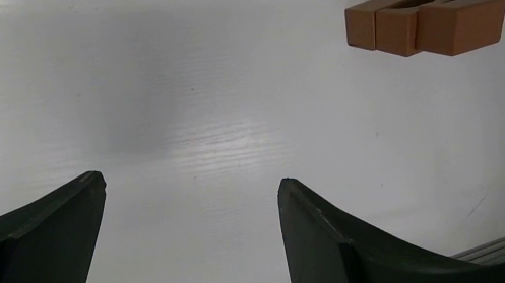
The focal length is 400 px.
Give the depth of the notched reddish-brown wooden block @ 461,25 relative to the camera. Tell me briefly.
It's roughly 0.247 meters from the lens.
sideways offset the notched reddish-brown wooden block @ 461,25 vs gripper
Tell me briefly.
Roughly 0.165 meters to the right.
